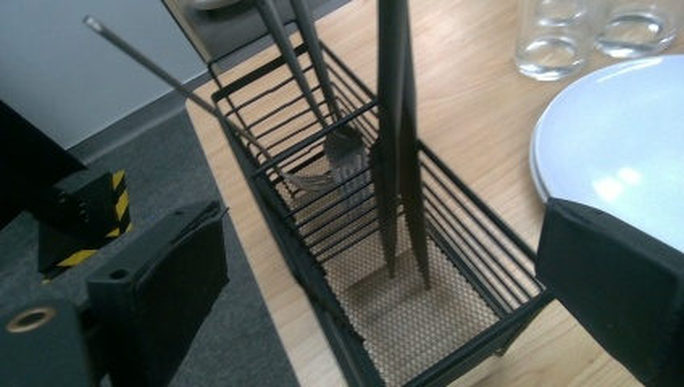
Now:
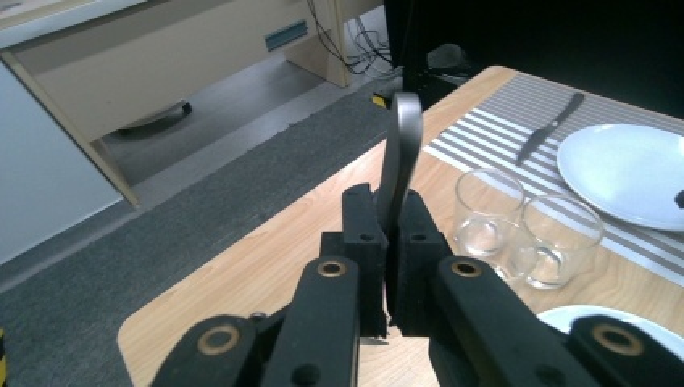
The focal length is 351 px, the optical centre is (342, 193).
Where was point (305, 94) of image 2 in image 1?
out of view
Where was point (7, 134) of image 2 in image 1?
out of view
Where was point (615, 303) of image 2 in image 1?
out of view
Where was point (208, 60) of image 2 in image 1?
out of view
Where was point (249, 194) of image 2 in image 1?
hidden
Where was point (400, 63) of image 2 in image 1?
out of view
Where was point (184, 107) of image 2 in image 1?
out of view
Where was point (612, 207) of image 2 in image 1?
out of view
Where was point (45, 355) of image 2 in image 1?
[153, 192]
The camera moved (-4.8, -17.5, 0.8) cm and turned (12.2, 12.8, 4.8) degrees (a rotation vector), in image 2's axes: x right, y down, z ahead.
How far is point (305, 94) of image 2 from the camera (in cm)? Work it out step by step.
Match in image 1: out of view, so can't triangulate
Depth by eye ≈ 186.7 cm
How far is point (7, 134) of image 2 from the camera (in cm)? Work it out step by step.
Match in image 1: out of view, so can't triangulate
Depth by eye ≈ 105.2 cm
